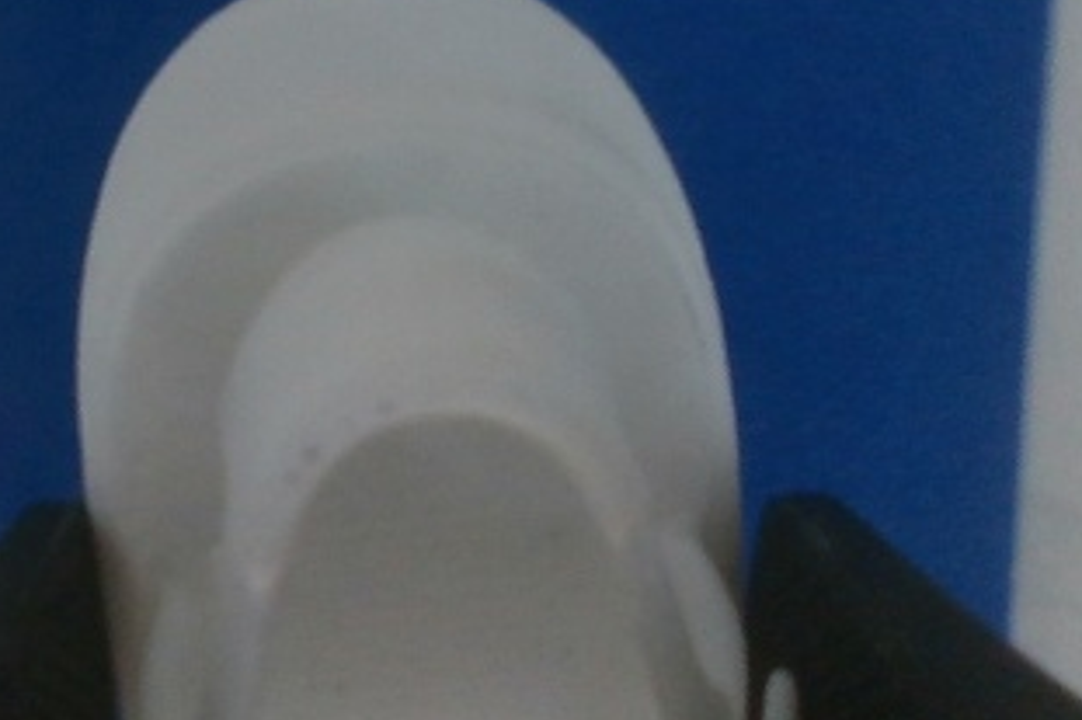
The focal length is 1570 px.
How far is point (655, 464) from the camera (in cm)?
15.6
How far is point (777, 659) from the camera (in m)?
0.112
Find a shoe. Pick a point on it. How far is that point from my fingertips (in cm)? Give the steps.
Where the fingertips would meet: at (438, 626), depth ≈ 11.9 cm
Shoe: at (408, 346), depth ≈ 14.9 cm
Forward = object depth - fingertip depth = 14.9 - 11.9 = 3.0 cm
Right of the fingertips ≈ -0.2 cm
Down from the fingertips ≈ -1.9 cm
Straight-line distance = √(forward² + right² + down²) = √(3.0² + (-0.2)² + (-1.9)²) = 3.6 cm
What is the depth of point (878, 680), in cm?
9.2
